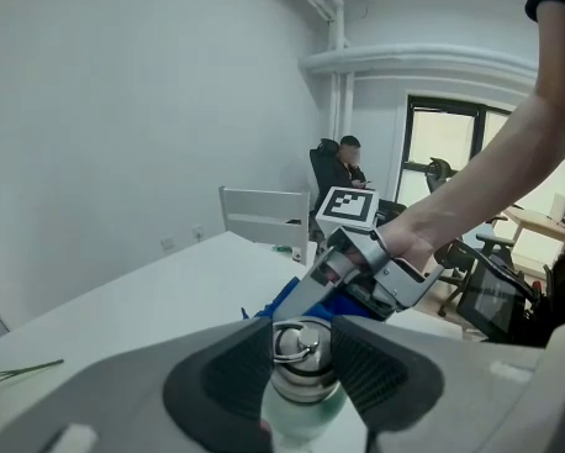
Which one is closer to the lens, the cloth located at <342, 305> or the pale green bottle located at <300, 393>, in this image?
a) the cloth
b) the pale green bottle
b
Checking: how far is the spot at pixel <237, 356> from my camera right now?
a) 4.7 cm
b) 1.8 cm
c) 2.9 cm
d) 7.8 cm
d
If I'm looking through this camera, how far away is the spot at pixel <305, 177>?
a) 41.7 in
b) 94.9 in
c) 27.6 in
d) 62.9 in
b
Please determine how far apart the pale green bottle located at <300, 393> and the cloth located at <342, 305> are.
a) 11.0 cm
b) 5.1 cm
a
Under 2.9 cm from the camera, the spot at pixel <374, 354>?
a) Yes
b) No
b
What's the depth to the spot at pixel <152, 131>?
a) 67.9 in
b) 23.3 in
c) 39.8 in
c
